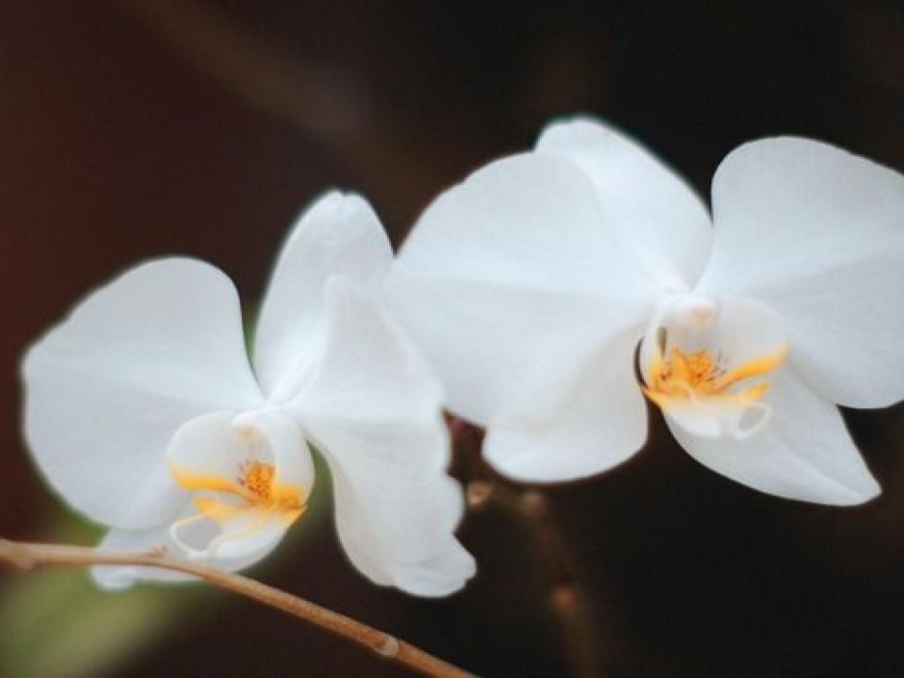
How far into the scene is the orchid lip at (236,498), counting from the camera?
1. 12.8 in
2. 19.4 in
1.
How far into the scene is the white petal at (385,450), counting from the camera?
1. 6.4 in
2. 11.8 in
2.
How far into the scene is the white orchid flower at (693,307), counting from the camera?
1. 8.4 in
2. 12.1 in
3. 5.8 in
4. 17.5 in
2.
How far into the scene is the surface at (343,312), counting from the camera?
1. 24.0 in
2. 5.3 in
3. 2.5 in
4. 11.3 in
4.
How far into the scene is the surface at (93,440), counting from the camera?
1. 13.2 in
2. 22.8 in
1.
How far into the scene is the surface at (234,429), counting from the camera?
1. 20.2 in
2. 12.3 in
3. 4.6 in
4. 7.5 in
2.
